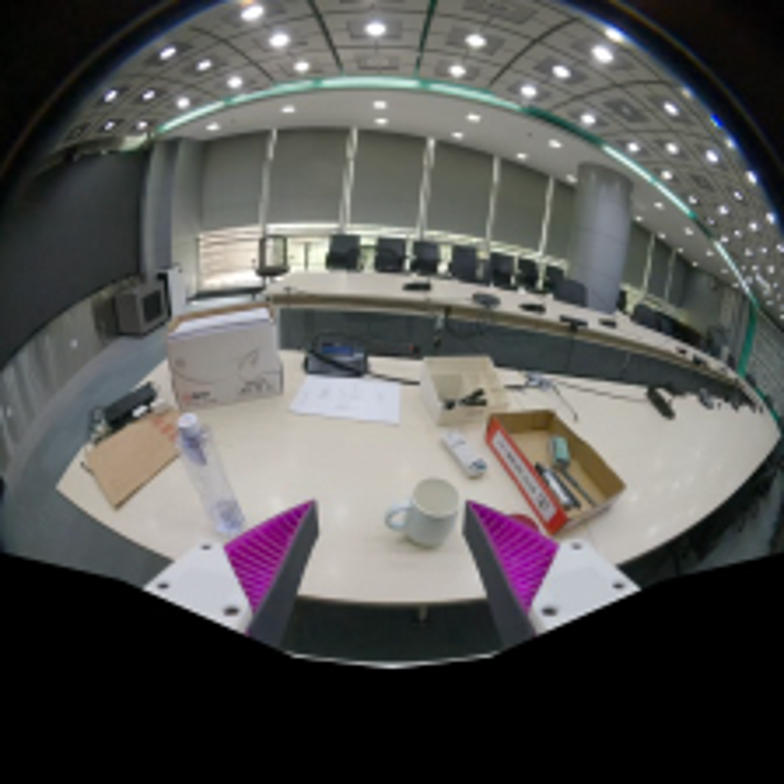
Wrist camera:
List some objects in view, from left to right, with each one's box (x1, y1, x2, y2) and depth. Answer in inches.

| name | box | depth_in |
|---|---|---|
| white cardboard box | [168, 304, 284, 410] | 27.0 |
| clear plastic bottle | [178, 413, 245, 536] | 13.6 |
| white paper sheet | [290, 374, 399, 424] | 33.6 |
| black electronic device | [304, 340, 368, 378] | 39.0 |
| black office chair | [326, 234, 360, 270] | 177.2 |
| black office chair | [374, 238, 406, 273] | 175.3 |
| white ceramic mug | [385, 480, 458, 546] | 19.6 |
| black office chair | [410, 242, 441, 276] | 187.3 |
| white remote control | [441, 430, 486, 480] | 26.7 |
| black office chair | [448, 245, 486, 284] | 183.6 |
| black electronic device | [472, 290, 500, 308] | 81.7 |
| black office chair | [490, 252, 518, 290] | 199.7 |
| black office chair | [518, 259, 539, 290] | 204.5 |
| black office chair | [542, 266, 564, 294] | 210.9 |
| black office chair | [553, 276, 588, 308] | 124.1 |

